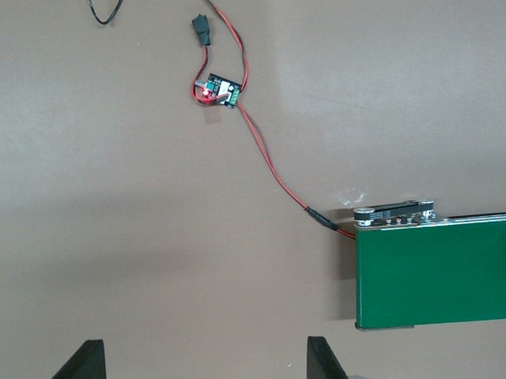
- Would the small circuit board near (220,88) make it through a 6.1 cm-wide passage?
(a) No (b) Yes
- b
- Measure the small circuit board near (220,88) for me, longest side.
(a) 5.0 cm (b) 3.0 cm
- a
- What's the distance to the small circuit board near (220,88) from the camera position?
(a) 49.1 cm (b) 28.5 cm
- a
